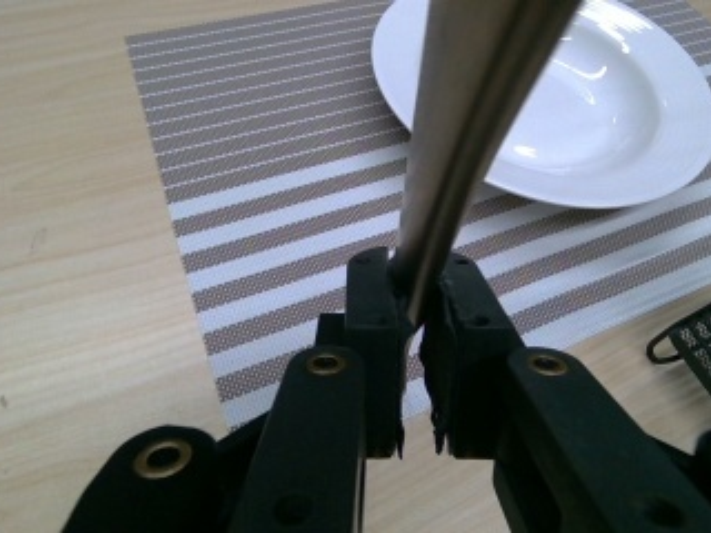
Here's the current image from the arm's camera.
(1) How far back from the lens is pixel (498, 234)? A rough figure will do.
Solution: roughly 27 cm
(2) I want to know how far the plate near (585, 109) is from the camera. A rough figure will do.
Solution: roughly 31 cm
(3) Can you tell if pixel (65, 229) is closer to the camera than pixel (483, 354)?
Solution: no
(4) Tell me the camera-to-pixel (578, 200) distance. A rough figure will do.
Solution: roughly 24 cm
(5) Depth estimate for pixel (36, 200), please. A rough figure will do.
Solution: roughly 26 cm
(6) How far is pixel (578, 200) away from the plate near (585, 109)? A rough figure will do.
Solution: roughly 11 cm
